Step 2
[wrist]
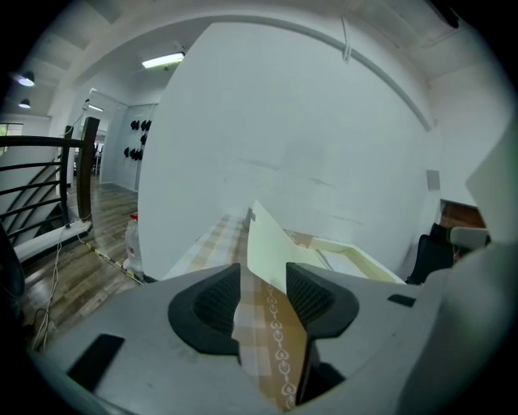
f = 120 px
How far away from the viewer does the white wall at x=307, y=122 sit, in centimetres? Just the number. 52.2
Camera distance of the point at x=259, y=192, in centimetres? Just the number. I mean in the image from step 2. 58.4
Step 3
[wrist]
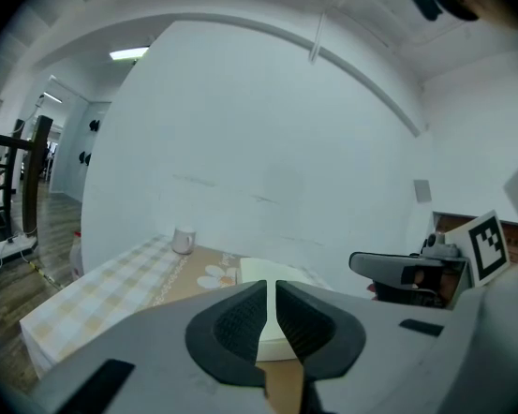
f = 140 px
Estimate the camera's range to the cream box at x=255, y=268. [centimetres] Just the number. 44.6
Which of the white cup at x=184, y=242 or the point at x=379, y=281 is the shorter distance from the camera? point at x=379, y=281
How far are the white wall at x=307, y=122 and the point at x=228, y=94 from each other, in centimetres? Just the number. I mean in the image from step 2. 42.7
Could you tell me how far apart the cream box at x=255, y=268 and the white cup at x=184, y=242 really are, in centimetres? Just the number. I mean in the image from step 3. 28.2
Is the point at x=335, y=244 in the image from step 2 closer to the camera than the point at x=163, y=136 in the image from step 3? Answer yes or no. yes
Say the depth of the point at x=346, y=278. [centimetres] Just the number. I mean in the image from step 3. 76.8
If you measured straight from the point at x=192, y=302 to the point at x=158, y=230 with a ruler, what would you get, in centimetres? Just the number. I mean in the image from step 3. 67.5
